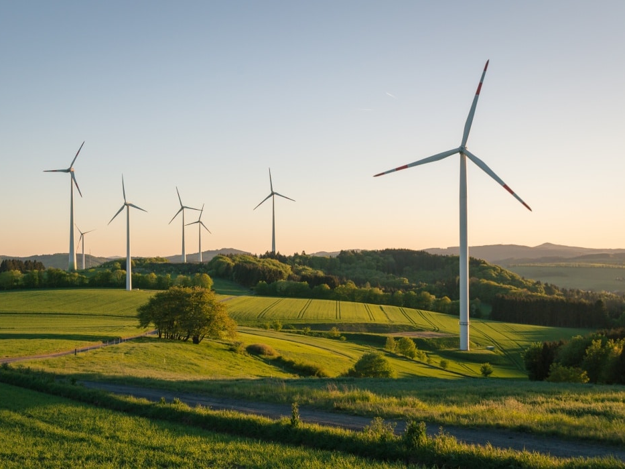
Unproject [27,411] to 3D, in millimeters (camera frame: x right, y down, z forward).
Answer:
(-12267, 7591, 24119)

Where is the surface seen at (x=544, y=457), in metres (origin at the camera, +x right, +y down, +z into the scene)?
(5.92, 5.70, 14.12)

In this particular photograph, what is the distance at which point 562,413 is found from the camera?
859 inches

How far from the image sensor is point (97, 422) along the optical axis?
21.3m

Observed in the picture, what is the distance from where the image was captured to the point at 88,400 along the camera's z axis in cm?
2724

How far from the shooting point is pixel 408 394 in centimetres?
2910

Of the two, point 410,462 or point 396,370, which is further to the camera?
point 396,370

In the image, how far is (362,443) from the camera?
54.7 feet

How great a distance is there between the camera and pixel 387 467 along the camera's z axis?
14488 millimetres

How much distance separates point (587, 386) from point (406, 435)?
2395cm

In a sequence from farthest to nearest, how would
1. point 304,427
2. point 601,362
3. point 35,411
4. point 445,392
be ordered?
point 601,362
point 445,392
point 35,411
point 304,427

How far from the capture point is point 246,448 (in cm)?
1717

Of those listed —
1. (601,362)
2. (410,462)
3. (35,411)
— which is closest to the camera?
(410,462)

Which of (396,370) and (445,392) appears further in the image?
(396,370)

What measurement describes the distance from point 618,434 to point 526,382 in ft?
87.0

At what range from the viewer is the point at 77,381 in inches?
1410

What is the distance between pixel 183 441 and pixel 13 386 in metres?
20.2

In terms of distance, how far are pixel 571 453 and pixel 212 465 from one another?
402 inches

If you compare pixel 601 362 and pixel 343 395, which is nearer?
pixel 343 395

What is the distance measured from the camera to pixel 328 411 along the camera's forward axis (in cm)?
2335

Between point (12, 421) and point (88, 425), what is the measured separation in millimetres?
3668

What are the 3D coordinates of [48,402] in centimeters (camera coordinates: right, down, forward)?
(-1259, 801, 2675)

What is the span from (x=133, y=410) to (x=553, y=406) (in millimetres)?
18047
